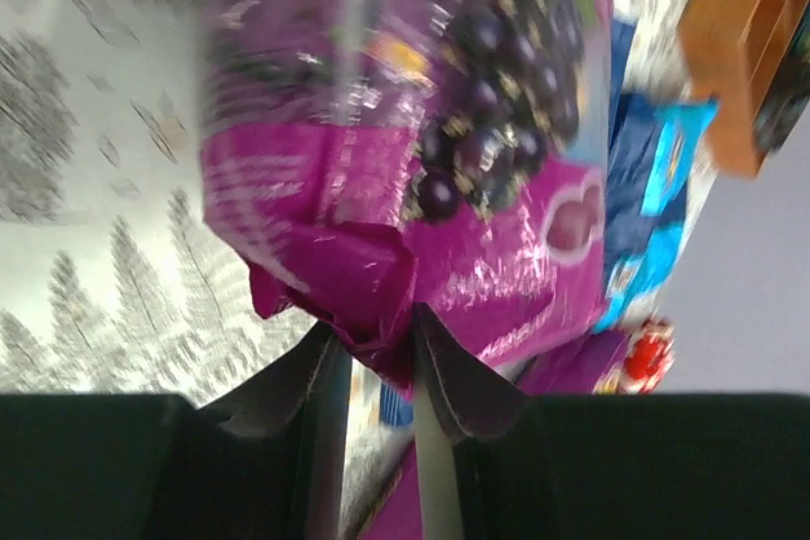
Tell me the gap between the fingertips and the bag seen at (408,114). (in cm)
5.3 centimeters
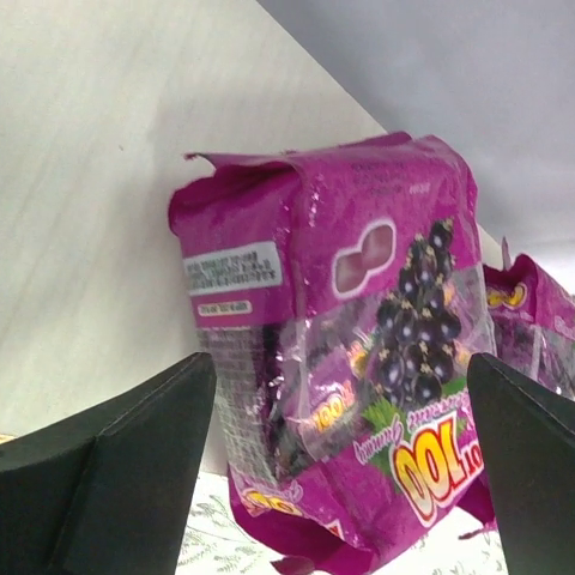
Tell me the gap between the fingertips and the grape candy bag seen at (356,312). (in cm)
3.8 centimeters
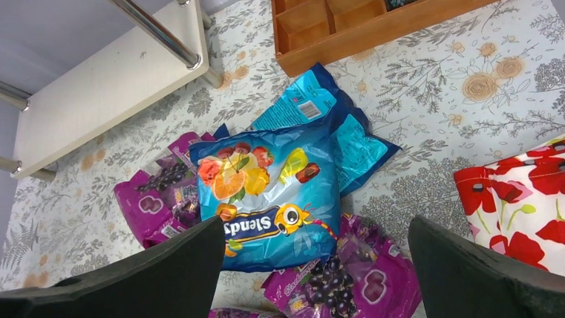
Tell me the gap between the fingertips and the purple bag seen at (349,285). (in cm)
21.0 centimeters
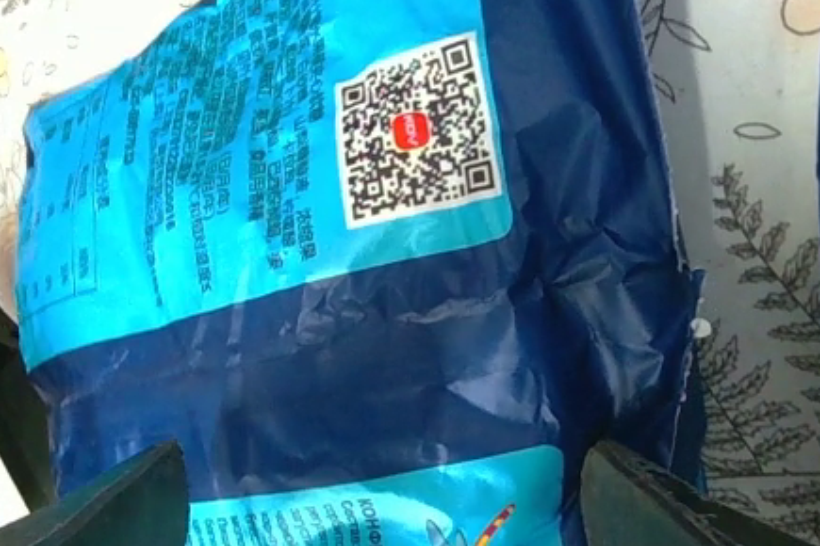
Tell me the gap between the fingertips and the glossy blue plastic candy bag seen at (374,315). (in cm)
2.8 centimeters
